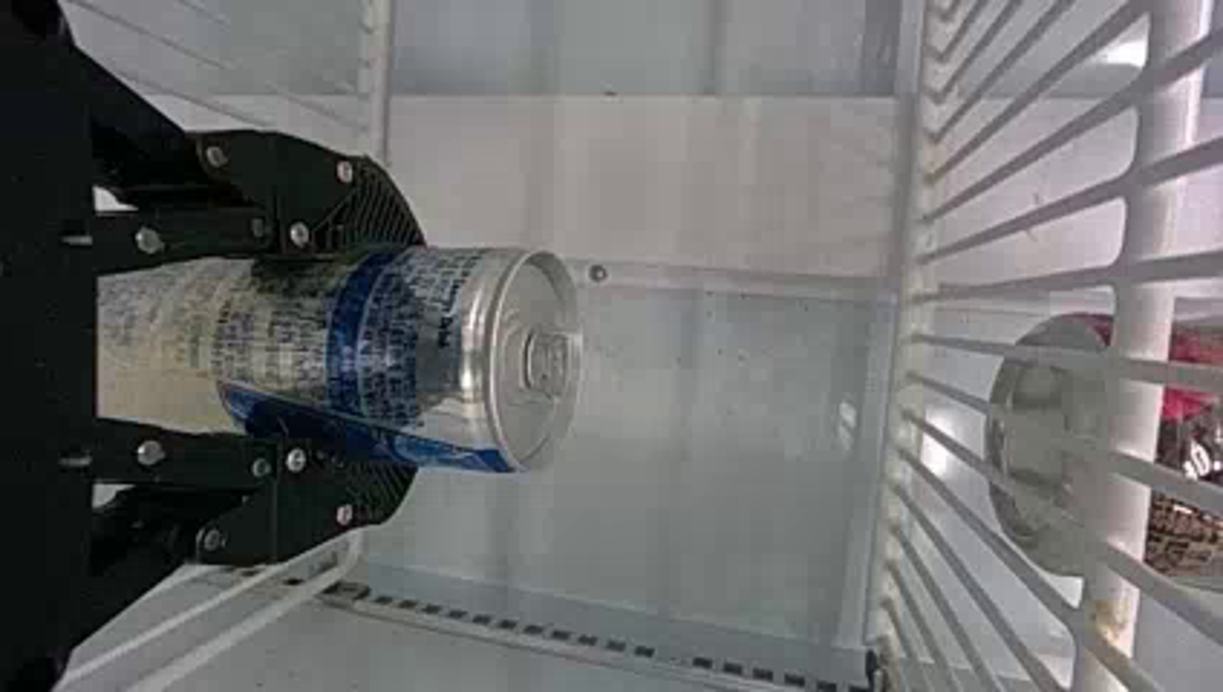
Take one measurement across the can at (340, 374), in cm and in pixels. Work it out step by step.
Physical size ~ 4.1 cm
Endpoints: (340, 258), (340, 442)
Apparent size = 442 - 258 = 184 px
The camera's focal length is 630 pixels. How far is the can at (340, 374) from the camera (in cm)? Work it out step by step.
Distance from the camera = focal length * physical size / apparent size = 630 * 4.1 / 184 = 14.0 cm
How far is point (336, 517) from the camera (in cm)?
13.7
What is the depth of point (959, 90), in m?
0.266
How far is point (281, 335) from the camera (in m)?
0.134
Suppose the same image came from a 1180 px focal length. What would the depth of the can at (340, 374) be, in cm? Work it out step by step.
Distance from the camera = focal length * physical size / apparent size = 1180 * 4.1 / 184 = 26.3 cm
